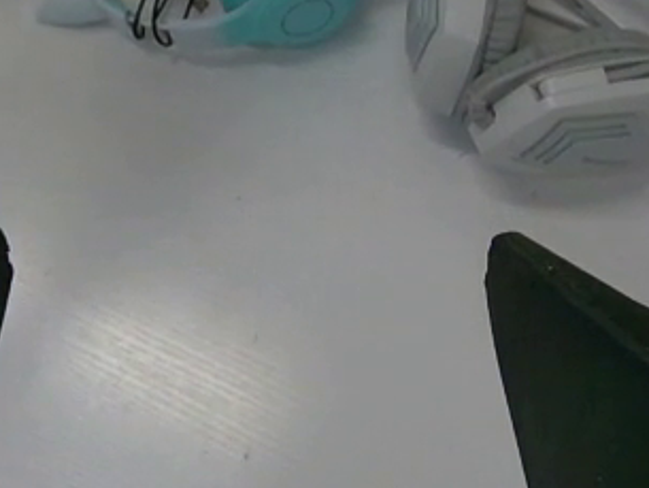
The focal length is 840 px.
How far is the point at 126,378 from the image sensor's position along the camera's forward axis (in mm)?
459

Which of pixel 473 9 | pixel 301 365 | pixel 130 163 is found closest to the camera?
pixel 473 9

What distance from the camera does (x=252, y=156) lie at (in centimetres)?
49.6

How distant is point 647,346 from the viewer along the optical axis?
0.10 metres

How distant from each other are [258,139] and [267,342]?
0.12 meters

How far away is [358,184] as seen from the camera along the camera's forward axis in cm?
49.0

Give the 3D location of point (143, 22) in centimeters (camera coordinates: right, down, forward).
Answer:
(-11.1, -13.5, 49.6)

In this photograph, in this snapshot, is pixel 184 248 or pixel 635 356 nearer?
pixel 635 356

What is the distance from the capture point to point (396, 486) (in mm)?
441

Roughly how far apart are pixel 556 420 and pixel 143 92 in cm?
43.4

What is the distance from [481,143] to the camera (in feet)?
1.41

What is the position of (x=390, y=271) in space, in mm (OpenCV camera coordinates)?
(36, 14, 474)

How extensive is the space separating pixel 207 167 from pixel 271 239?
0.06m

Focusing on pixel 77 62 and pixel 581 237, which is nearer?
pixel 581 237

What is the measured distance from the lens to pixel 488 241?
1.571 ft

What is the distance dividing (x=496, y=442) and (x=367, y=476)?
6.9cm

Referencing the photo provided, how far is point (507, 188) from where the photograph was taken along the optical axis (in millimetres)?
488

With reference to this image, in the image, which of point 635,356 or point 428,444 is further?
point 428,444

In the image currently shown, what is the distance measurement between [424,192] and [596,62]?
0.417 feet

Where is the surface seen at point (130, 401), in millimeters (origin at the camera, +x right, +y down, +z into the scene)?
(-104, 83, 455)

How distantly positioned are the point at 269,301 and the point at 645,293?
0.673 feet

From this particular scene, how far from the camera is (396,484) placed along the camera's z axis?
1.448ft

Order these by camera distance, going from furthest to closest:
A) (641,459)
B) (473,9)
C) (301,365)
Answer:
(301,365) → (473,9) → (641,459)
